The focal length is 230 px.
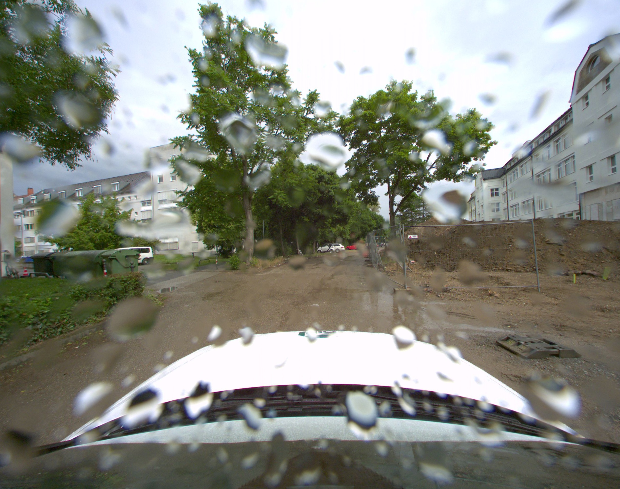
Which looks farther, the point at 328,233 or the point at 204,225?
the point at 328,233

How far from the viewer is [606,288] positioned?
624 centimetres

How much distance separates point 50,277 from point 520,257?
21.8m

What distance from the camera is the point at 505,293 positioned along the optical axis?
635cm

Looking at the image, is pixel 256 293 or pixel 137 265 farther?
pixel 137 265

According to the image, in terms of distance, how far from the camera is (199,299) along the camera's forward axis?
21.7 feet

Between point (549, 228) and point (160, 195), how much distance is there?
5005 centimetres

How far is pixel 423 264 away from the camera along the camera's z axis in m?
12.4

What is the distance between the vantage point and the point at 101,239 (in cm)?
2812

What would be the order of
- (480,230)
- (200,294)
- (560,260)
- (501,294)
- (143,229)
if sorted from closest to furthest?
1. (501,294)
2. (200,294)
3. (560,260)
4. (480,230)
5. (143,229)

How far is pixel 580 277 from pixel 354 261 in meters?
11.0

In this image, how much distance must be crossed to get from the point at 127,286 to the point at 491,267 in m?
12.8

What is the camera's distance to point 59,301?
12.4ft

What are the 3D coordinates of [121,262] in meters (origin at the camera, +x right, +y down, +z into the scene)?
(-7.99, 0.78, 9.62)

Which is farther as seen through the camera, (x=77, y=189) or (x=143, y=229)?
(x=77, y=189)

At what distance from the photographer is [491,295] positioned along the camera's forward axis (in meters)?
6.01

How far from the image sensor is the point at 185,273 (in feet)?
45.0

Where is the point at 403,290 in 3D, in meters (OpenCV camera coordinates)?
(2.59, 1.37, 6.72)

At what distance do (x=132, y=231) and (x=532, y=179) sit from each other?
224 ft

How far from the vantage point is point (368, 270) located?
480 inches

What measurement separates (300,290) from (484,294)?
5.27 m

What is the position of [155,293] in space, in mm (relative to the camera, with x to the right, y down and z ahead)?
(-4601, 1446, 6709)

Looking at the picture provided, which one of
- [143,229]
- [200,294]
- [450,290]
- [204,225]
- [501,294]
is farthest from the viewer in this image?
[143,229]
